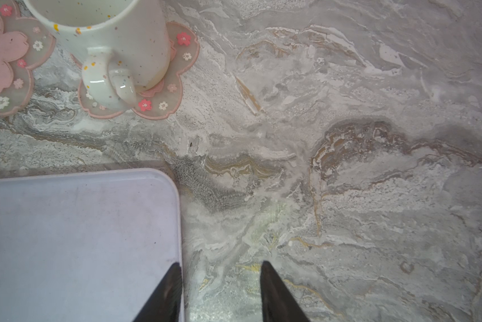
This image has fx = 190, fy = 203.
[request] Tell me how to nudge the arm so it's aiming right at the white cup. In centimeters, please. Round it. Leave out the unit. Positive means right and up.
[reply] (-7, +10)
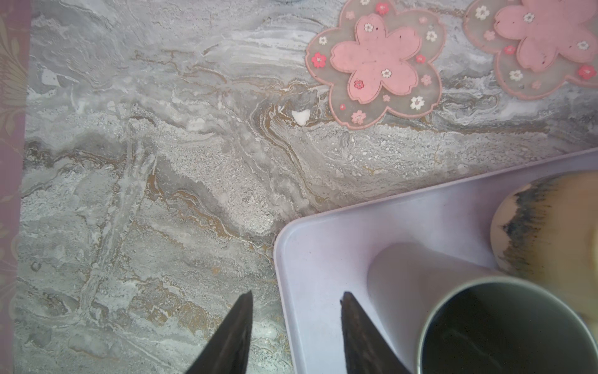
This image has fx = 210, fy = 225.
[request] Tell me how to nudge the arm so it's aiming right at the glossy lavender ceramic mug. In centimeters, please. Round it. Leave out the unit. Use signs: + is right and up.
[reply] (+14, -8)
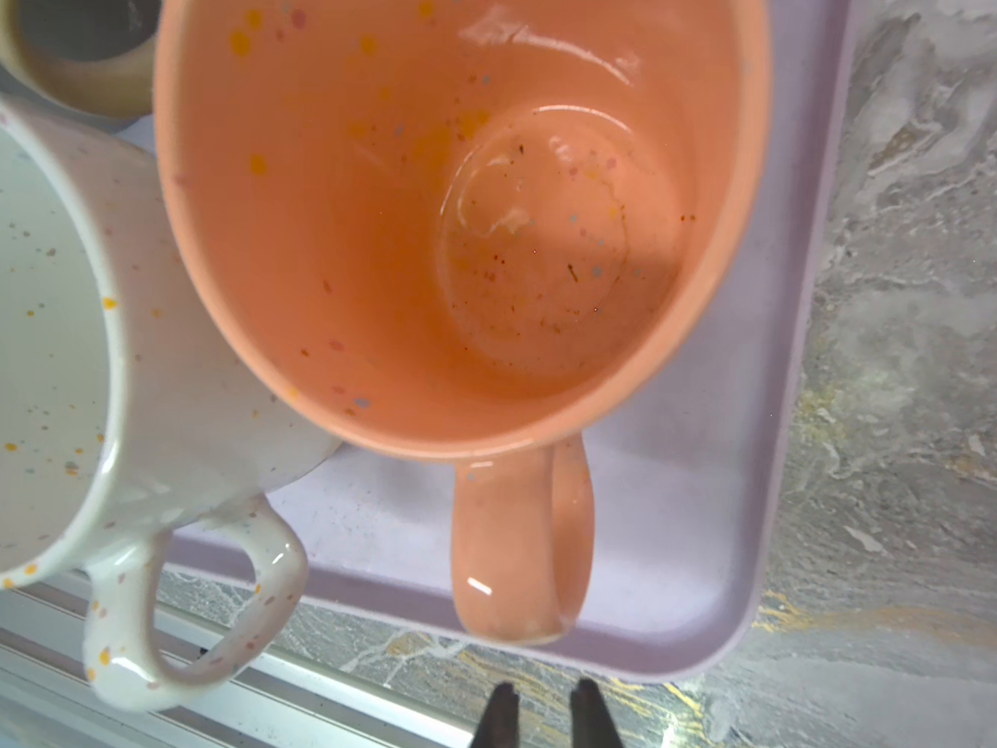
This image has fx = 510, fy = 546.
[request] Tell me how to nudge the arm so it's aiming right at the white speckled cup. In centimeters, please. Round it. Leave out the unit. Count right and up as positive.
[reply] (-14, +2)
